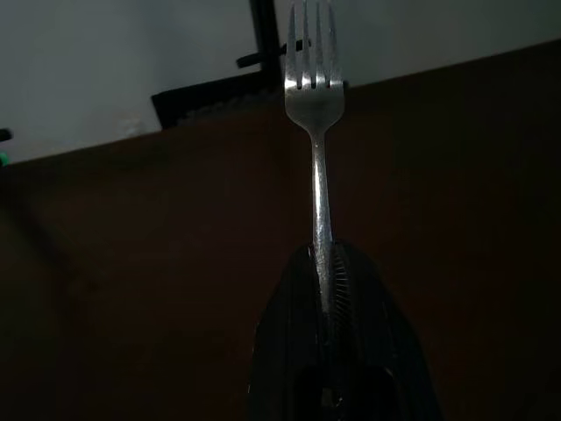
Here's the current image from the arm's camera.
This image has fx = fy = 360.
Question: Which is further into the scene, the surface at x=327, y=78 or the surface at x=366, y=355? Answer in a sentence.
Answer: The surface at x=327, y=78 is further away.

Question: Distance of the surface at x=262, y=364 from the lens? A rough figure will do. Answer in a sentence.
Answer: I'd estimate 3 in.

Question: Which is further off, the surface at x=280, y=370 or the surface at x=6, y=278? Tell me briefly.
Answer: Probably the surface at x=6, y=278.

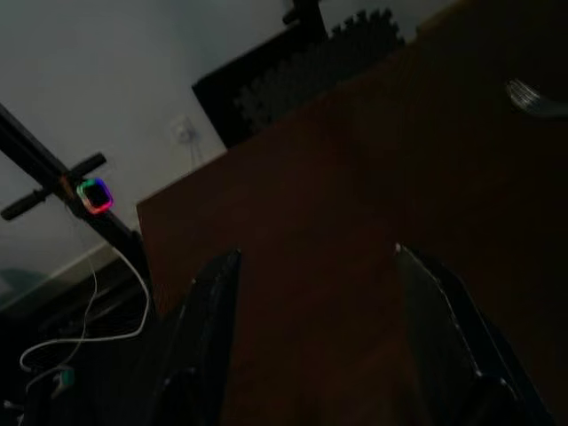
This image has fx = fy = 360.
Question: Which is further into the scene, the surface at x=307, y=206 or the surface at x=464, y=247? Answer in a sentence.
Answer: The surface at x=307, y=206 is further away.

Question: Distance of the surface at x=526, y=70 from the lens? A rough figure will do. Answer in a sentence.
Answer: I'd estimate 14 in.

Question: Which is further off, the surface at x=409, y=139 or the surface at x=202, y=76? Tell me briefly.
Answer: Probably the surface at x=202, y=76.

